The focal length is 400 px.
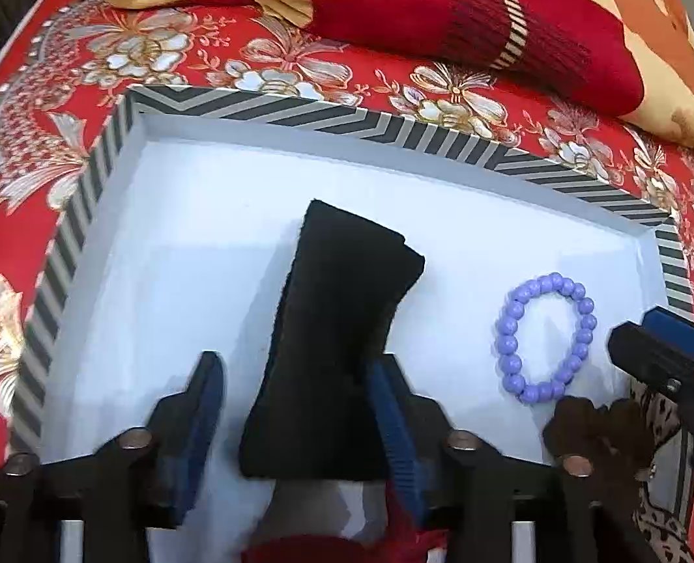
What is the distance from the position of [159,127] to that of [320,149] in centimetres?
7.9

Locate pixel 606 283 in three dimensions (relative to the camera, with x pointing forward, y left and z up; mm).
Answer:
(210, -160, -2)

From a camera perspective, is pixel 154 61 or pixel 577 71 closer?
pixel 154 61

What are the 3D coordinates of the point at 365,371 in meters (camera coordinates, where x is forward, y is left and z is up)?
(0.126, -0.006, -0.029)

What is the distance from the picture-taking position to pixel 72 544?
0.355 feet

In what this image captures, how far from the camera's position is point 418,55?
23.9cm

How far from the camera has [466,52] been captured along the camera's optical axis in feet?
0.74

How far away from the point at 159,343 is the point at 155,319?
0.033 ft

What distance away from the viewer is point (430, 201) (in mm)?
196

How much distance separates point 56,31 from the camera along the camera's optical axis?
0.628 feet

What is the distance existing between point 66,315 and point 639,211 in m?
0.31

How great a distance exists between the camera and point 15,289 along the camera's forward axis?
0.14m

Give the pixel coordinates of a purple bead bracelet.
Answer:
(546, 339)

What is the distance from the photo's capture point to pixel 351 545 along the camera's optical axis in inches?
4.78

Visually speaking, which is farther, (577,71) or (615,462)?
(577,71)

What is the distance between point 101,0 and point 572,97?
0.37 metres

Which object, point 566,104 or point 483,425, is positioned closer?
point 483,425

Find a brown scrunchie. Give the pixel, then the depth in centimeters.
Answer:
(601, 437), 15.5 centimeters

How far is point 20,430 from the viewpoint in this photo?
96 millimetres
